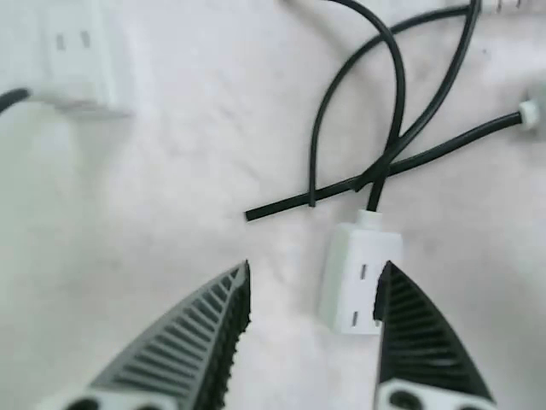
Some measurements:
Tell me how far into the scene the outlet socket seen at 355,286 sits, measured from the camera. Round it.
Depth: 18 cm.
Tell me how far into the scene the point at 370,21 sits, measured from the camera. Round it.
Depth: 15 cm.
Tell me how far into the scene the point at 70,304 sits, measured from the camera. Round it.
Depth: 20 cm.
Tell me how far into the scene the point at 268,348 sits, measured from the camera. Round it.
Depth: 19 cm.
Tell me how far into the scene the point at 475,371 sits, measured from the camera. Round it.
Depth: 8 cm.
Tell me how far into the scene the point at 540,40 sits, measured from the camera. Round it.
Depth: 15 cm.
